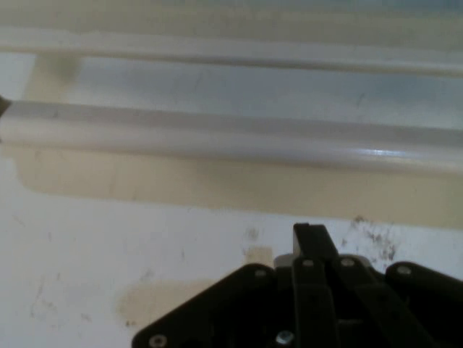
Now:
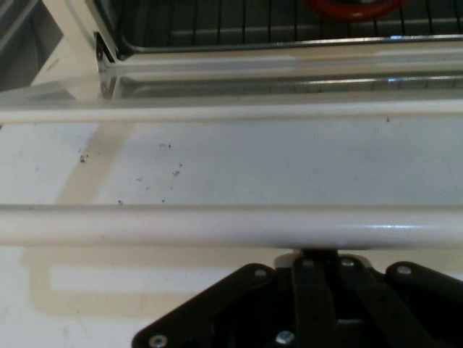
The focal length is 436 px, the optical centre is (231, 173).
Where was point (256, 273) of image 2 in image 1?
on the gripper
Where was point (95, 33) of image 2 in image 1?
out of view
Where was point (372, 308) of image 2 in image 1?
on the gripper
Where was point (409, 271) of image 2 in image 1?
on the gripper
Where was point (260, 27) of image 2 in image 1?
out of view
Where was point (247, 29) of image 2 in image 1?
out of view
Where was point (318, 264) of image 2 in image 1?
on the gripper
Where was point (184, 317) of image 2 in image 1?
on the gripper
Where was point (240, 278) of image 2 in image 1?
on the gripper
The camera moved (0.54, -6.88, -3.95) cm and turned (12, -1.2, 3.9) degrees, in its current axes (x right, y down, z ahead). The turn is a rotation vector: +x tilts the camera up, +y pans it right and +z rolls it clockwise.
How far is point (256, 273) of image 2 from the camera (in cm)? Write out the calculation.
In image 1: it moves with the camera, so can't triangulate
Depth by eye ≈ 13.1 cm
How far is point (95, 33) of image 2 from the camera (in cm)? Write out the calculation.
In image 1: out of view, so can't triangulate
Depth by eye ≈ 33.2 cm
